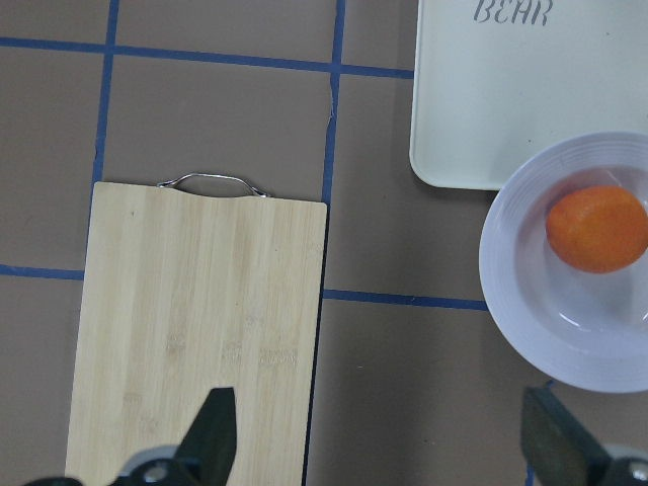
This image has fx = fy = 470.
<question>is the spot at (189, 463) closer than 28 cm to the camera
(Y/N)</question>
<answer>Y</answer>
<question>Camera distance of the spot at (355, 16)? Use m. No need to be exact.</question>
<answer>Roughly 0.50 m</answer>
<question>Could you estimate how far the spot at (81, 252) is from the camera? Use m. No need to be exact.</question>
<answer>Roughly 0.49 m</answer>
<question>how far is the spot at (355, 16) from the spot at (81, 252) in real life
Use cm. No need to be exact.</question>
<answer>Roughly 38 cm</answer>
